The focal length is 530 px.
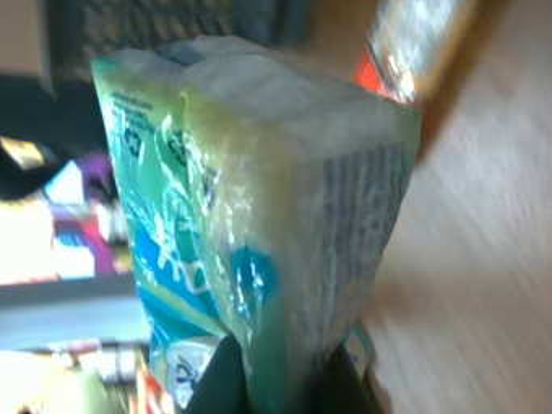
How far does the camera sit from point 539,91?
0.274 m

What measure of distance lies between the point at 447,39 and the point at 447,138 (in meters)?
0.065

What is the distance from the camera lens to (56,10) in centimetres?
50.7

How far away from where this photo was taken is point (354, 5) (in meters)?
0.474

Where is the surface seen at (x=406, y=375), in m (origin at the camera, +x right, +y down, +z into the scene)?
(0.100, 0.128, 0.410)

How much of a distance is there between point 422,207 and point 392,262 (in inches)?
2.54

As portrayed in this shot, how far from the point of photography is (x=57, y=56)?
536mm

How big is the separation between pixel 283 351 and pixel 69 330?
0.468 metres

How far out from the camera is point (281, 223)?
7.4cm

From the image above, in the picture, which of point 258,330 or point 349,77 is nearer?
point 258,330

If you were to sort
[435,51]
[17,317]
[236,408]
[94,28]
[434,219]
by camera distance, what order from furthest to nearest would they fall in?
[94,28], [17,317], [434,219], [435,51], [236,408]

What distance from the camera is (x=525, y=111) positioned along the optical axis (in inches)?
11.21

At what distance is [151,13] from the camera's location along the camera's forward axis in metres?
0.539

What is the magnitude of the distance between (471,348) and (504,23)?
7.82 inches

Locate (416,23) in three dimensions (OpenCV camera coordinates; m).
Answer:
(0.089, -0.116, 0.326)

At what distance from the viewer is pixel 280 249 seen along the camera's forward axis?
0.075 metres

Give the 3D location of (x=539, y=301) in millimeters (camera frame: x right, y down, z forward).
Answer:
(140, 50, 282)

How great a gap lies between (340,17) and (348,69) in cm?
5.7

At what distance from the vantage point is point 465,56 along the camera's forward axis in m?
0.330

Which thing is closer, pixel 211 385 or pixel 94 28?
pixel 211 385

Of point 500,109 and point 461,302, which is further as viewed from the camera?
point 461,302

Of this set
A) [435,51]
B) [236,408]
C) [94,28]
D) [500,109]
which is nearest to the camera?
[236,408]
